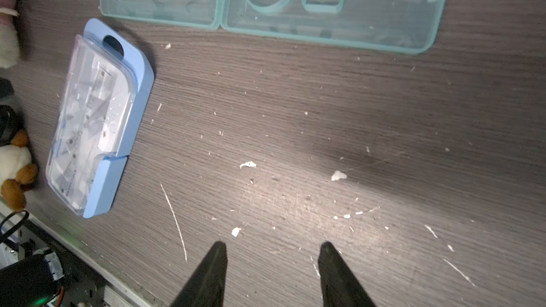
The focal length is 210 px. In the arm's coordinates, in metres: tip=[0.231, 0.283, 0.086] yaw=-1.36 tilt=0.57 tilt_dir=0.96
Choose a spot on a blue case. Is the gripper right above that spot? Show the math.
Blue case: at (94, 123)
Where the gripper would land: (319, 196)
Error right in the image ≈ -0.227 m
Error up in the image ≈ 0.048 m
Image right, in the arm's axes = (cos(yaw), sin(yaw)) = (cos(-1.36), sin(-1.36)) = (0.209, -0.978)
Image up, in the arm's axes = (-sin(yaw), cos(yaw)) = (0.978, 0.209)
Move = error right * image right + error up * image up = -0.227 * (0.209, -0.978) + 0.048 * (0.978, 0.209) = (0.000, 0.232) m
Goal = tip + move = (0.231, 0.283) + (0.000, 0.232) = (0.231, 0.515) m
Distance to move = sqrt(0.000^2 + 0.232^2) = 0.232 m
Lined up (within 0.02 m)? 0.232 >= 0.02, so no
